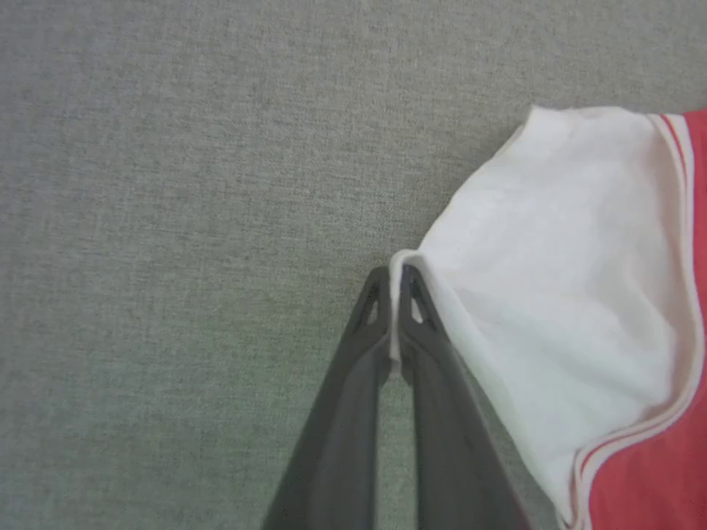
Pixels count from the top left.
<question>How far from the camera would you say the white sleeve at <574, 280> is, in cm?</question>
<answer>about 12.4 cm</answer>
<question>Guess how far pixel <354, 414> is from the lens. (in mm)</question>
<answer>about 65 mm</answer>
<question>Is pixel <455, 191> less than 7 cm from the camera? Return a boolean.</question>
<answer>false</answer>
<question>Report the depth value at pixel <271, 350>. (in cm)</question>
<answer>about 12.4 cm</answer>
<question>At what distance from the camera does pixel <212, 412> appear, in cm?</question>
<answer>about 12.2 cm</answer>
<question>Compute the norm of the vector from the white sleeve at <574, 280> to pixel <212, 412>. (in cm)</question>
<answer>about 13.4 cm</answer>
